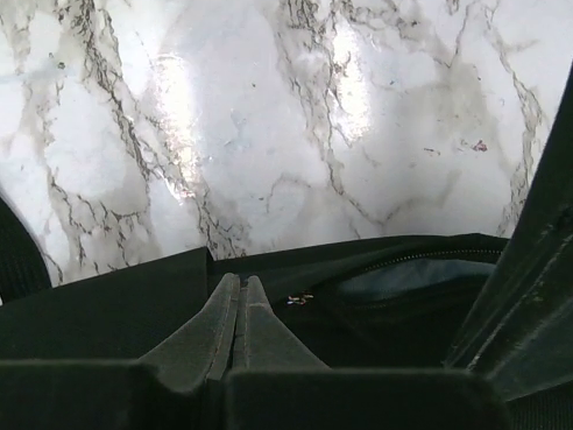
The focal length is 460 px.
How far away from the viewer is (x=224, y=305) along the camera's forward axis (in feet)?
0.38

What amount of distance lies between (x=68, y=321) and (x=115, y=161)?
0.316 ft

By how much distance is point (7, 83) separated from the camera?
0.800 feet

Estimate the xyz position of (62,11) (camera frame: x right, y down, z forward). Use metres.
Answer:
(-0.125, -0.114, 0.249)

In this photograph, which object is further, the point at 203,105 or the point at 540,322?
the point at 203,105

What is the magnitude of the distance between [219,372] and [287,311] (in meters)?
0.10

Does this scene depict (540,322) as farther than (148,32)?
No

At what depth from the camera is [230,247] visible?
0.840 feet

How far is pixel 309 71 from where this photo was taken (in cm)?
26.5

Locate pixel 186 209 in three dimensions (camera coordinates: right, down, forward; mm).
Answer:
(-56, -3, 254)

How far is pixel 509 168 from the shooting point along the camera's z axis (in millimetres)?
279

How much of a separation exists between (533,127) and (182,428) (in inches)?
11.54

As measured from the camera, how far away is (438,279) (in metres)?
0.18

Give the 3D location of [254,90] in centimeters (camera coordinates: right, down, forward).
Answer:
(-1.8, -7.1, 26.1)

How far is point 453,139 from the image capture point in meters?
0.28

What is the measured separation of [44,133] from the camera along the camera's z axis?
245 millimetres

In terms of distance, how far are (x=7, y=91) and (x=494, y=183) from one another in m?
0.28

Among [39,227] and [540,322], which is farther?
[39,227]

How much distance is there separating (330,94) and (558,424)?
19.2 centimetres

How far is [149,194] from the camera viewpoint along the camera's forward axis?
9.90 inches

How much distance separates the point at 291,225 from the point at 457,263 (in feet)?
0.33
